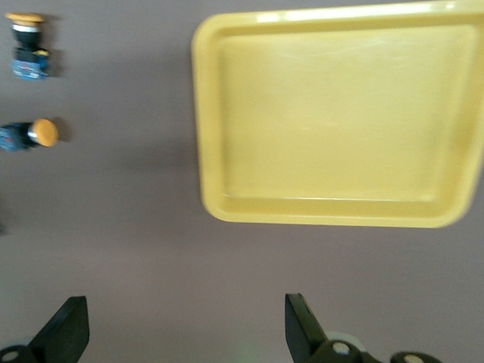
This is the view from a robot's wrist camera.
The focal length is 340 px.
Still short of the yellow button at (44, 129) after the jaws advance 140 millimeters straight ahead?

yes

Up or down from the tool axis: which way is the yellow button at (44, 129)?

Go up.

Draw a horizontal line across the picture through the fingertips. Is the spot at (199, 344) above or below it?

In the picture, the spot at (199, 344) is below the fingertips.

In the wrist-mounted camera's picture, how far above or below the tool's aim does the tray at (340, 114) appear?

109 millimeters up relative to the gripper axis.

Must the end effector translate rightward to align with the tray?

yes

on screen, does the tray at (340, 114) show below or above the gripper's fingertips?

In the photo, the tray at (340, 114) is above the gripper's fingertips.

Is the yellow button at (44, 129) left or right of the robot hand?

It's left for the yellow button at (44, 129).

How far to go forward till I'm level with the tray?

Something like 262 millimeters.

